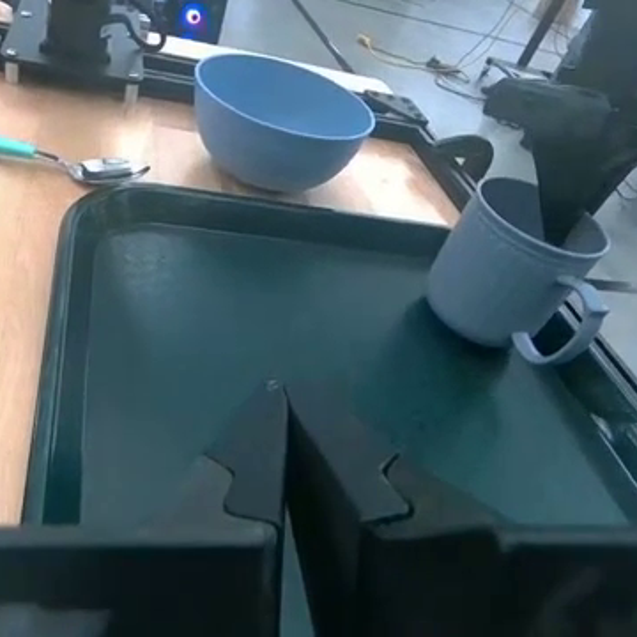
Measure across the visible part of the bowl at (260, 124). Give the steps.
True size ~ 12.8 cm
Opposite edges: (195, 98), (354, 152)
Size in pixels = sqrt((354 - 195)**2 + (152 - 98)**2) = 168 px
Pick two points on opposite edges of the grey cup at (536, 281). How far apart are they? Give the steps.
True size ~ 10.8 cm
Opposite edges: (451, 234), (602, 319)
Size in pixels = sqrt((602 - 451)**2 + (319 - 234)**2) = 173 px
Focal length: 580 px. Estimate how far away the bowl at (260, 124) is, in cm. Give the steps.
Depth = focal length * true size / size in pixels = 580 * 12.8 / 168 = 44.2 cm
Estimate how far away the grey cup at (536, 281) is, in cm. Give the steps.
Depth = focal length * true size / size in pixels = 580 * 10.8 / 173 = 36.2 cm
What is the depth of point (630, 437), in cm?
34.7
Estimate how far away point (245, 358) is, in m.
0.333
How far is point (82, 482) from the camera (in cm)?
25.1
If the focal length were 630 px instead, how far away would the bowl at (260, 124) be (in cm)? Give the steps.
Depth = focal length * true size / size in pixels = 630 * 12.8 / 168 = 48.0 cm
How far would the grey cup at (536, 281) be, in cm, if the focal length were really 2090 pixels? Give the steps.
Depth = focal length * true size / size in pixels = 2090 * 10.8 / 173 = 130.5 cm
